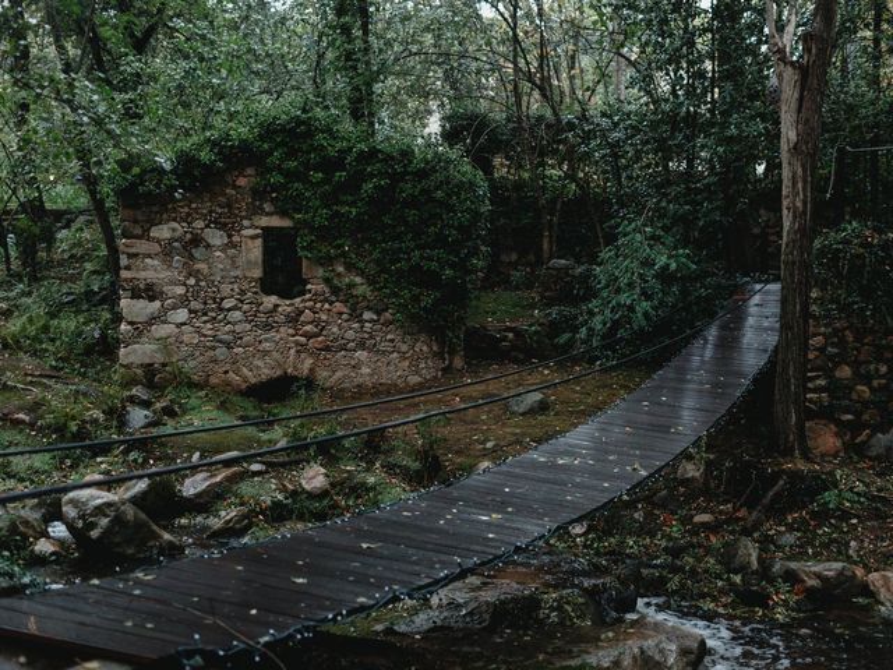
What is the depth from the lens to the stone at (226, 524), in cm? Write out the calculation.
Edge pixels: (206, 537), (253, 512)
Actual span across the view ≈ 37.9 cm
Apparent span = √((253 - 206)² + (537 - 512)²) = 53 px
Focal length ≈ 770 px
Depth = focal length · actual span / apparent span = 770 · 37.9 / 53 = 550.6 cm
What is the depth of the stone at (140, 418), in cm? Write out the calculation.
Edge pixels: (122, 420), (158, 420)
Actual span across the view ≈ 33.4 cm
Apparent span = 158 - 122 = 36 px
Depth = focal length · actual span / apparent span = 770 · 33.4 / 36 = 714.4 cm
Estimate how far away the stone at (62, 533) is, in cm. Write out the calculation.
Edge pixels: (53, 521), (67, 543)
Actual span across the view ≈ 18.3 cm
Apparent span = √((67 - 53)² + (543 - 521)²) = 26 px
Depth = focal length · actual span / apparent span = 770 · 18.3 / 26 = 542.0 cm
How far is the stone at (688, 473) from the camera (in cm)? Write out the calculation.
Edge pixels: (676, 471), (704, 471)
Actual span across the view ≈ 24.0 cm
Apparent span = 704 - 676 = 28 px
Depth = focal length · actual span / apparent span = 770 · 24.0 / 28 = 660.0 cm
